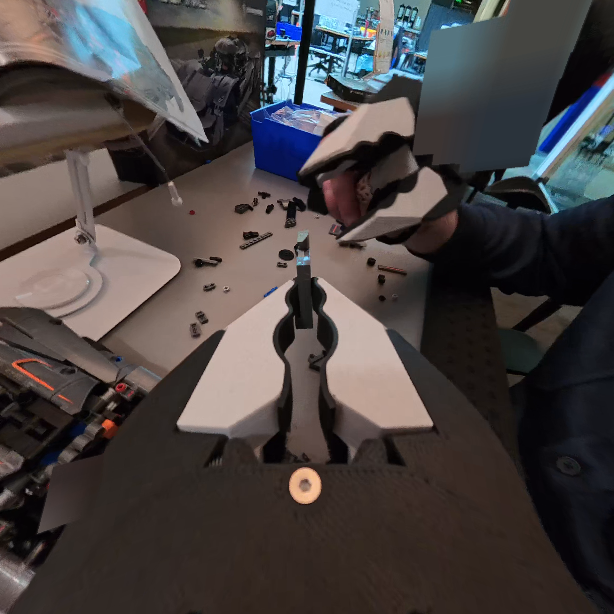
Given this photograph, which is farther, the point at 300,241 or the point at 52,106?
the point at 52,106

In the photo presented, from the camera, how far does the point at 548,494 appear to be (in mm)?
220

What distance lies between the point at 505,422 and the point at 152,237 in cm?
49.1

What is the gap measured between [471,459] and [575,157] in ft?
16.919

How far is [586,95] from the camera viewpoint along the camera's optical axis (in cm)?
306.1

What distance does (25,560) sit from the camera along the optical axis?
132mm

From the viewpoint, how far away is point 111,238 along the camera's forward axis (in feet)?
1.164

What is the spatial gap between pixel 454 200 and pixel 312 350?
198 millimetres

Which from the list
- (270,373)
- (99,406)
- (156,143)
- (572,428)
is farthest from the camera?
(156,143)

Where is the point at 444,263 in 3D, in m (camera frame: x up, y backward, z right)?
(0.067, -0.398, 0.212)

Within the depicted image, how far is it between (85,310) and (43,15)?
0.760ft

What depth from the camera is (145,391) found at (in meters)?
0.191

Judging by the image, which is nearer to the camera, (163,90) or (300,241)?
(300,241)

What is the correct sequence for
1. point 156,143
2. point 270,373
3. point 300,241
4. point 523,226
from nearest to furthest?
point 270,373 < point 300,241 < point 523,226 < point 156,143

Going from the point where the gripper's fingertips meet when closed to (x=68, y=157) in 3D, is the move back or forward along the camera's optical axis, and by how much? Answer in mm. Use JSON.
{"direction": "forward", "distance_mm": 89}

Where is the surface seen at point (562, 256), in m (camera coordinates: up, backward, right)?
(0.068, -0.346, 0.344)

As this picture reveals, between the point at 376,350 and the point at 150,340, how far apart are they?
266 millimetres

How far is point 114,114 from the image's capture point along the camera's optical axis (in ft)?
0.709

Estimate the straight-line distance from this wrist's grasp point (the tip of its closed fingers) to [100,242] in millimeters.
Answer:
345

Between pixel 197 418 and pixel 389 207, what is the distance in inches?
5.73

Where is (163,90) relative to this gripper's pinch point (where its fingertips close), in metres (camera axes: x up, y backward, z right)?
(0.202, -0.108, -0.144)

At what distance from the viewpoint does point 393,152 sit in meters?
0.181

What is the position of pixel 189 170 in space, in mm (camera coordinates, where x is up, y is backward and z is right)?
(276, -522, -238)

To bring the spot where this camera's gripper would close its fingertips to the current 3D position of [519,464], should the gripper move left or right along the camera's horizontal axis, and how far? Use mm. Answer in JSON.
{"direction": "right", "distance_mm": 192}

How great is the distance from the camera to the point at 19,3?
152mm

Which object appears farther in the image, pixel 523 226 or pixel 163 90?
pixel 523 226

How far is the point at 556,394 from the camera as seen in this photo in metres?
0.251
